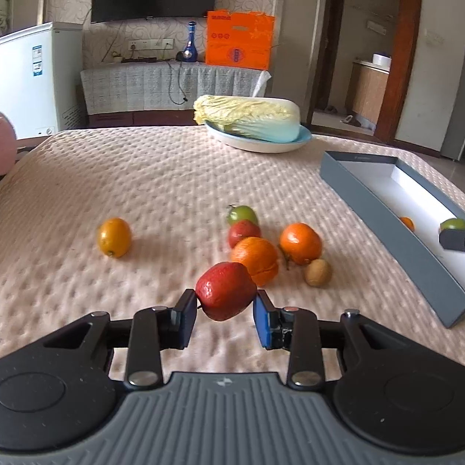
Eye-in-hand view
The camera sees the cabbage at [264, 119] at a depth of 0.45 meters.
Taking depth into account, the red fruit at [225, 291] and the orange at [255, 252] are 0.08 meters apart.
Measured across, the red fruit at [225, 291] comes to 0.03 meters.
Of the orange at [255, 252] and the tray at [381, 187], the camera is farther from the tray.
The straight-line distance between the cabbage at [264, 119] and the tray at [381, 187] is 0.23 meters.
Looking through the camera, the red fruit at [225, 291] is about 0.14 meters away.
